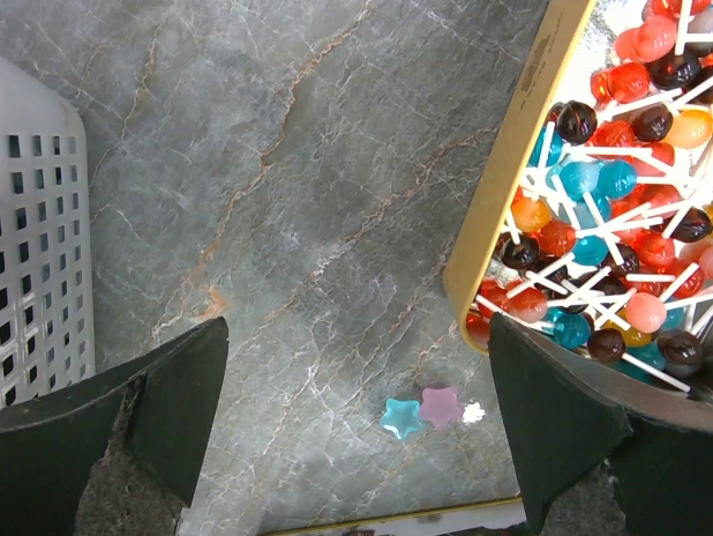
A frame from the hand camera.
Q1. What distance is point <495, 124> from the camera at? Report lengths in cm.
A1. about 18.0 centimetres

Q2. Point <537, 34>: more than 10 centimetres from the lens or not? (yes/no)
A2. yes

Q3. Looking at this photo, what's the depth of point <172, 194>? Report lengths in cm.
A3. about 19.6 centimetres

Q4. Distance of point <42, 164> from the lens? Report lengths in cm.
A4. about 14.8 centimetres

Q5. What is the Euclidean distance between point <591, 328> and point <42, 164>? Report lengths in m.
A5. about 0.210 metres

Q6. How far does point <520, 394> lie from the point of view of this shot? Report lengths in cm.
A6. about 11.9 centimetres

